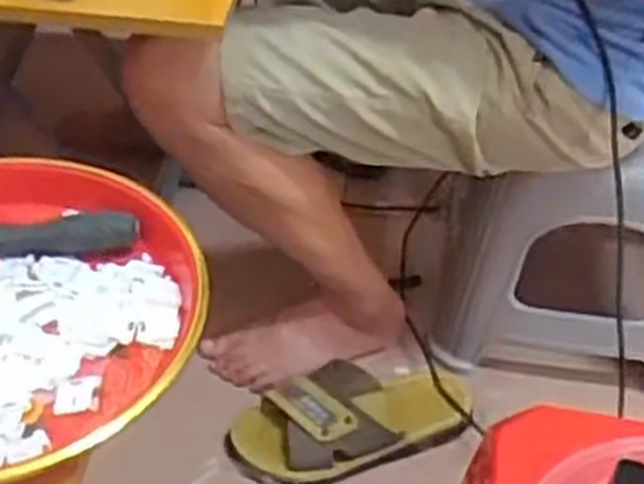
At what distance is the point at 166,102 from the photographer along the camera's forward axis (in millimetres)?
860

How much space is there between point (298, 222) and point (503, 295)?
0.266 metres

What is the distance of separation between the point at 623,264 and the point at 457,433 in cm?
25.4

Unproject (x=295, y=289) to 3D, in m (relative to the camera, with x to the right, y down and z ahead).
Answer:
(-0.036, 0.064, 1.280)

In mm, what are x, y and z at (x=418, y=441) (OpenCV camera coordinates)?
(104, 215, 1041)

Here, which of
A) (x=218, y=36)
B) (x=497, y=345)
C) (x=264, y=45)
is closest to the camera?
(x=218, y=36)

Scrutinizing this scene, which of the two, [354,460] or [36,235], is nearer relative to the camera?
[36,235]

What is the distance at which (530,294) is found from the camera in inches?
41.80

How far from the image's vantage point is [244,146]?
88.8 cm

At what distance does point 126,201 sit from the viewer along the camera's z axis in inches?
21.71

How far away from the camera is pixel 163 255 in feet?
1.780

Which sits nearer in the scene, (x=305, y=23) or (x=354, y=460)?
(x=305, y=23)

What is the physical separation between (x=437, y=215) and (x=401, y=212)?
0.051 meters

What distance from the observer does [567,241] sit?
101.6 centimetres

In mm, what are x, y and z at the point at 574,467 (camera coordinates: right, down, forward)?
(186, 166, 718)

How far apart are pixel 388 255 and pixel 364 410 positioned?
422 mm

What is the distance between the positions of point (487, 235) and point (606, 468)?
0.374 meters

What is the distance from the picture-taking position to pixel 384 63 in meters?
0.829

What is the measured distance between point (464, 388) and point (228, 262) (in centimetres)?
35.5

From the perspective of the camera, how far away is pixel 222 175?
922mm

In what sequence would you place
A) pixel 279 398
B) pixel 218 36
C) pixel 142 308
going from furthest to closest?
pixel 279 398
pixel 218 36
pixel 142 308

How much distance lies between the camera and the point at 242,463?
1.007m

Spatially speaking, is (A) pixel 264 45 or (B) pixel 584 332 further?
(B) pixel 584 332
